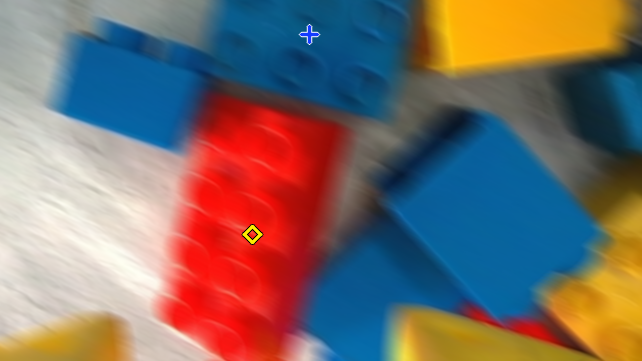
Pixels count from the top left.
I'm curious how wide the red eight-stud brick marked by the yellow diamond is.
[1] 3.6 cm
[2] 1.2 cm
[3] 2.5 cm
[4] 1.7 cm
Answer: 1
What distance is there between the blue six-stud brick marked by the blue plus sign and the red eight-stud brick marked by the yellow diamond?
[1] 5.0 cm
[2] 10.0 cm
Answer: 1
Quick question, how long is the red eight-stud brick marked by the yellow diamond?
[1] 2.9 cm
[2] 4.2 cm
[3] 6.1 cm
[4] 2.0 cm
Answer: 3
